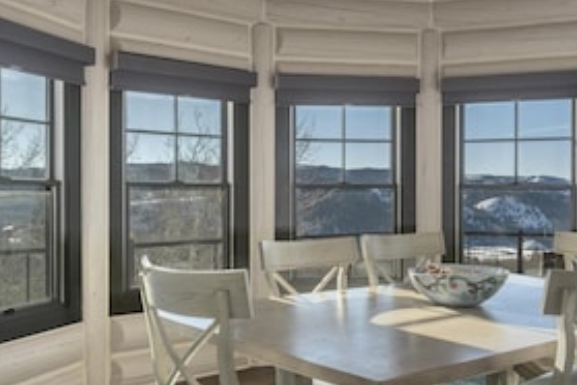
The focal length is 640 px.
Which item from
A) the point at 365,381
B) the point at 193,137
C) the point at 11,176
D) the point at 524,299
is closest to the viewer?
the point at 365,381

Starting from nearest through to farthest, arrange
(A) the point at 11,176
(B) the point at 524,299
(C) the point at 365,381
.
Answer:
1. (C) the point at 365,381
2. (B) the point at 524,299
3. (A) the point at 11,176

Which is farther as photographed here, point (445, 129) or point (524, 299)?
point (445, 129)

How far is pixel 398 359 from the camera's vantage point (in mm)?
1832

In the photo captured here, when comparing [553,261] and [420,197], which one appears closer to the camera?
[553,261]

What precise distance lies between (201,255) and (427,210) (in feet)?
5.50

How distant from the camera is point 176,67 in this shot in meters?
4.03

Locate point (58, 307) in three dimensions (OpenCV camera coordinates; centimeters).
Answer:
(-129, 64, 357)

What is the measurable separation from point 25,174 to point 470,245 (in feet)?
10.0

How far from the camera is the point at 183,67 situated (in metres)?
4.05

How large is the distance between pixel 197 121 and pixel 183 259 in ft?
3.05

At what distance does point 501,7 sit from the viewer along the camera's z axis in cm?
452

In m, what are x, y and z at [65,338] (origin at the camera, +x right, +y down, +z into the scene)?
(-1.26, 0.82, 3.59)

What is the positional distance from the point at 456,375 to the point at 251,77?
116 inches

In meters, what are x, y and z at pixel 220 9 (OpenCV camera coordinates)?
(-0.45, -1.21, 4.27)

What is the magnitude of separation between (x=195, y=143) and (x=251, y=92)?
52cm

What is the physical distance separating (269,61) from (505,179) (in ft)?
6.15

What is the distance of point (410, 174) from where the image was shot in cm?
475

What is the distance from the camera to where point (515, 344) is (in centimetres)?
197

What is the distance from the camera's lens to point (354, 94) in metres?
4.55

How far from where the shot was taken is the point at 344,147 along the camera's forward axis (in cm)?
470

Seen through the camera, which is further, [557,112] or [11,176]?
[557,112]

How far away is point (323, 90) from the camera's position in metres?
4.50
